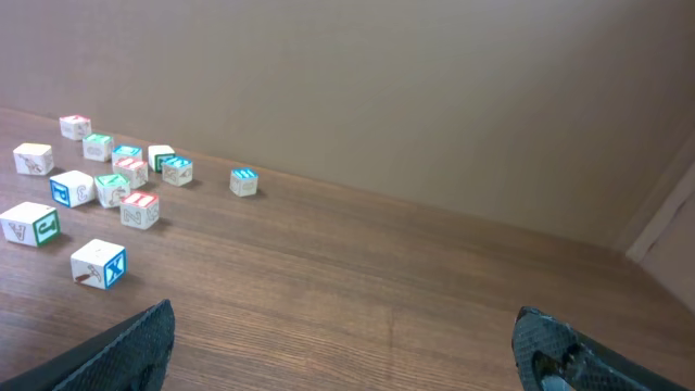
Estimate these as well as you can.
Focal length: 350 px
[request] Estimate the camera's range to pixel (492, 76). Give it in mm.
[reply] Maybe 556mm.
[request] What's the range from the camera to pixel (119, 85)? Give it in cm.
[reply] Roughly 59.3cm from the viewpoint.
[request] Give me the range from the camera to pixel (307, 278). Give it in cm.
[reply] Estimated at 39.1cm.
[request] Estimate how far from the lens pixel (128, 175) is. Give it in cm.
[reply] Pixel (128, 175) sits about 46.5cm away.
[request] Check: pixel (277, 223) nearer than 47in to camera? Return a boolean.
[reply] True
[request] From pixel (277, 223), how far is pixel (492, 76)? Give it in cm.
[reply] Around 40.4cm, point to point.
